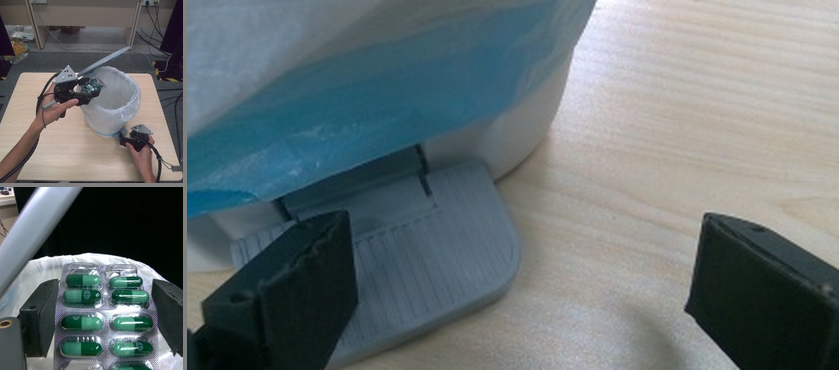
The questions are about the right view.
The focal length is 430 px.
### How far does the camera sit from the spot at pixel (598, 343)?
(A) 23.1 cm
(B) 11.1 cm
B

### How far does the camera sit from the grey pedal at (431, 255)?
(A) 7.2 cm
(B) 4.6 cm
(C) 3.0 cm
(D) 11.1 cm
D

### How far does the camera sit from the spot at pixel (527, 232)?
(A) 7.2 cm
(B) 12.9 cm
B

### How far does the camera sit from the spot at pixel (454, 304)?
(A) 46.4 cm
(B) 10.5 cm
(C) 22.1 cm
B

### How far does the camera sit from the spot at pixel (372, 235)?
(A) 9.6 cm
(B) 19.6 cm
A

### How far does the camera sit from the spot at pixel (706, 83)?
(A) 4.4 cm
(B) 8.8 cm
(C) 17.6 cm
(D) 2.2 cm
C

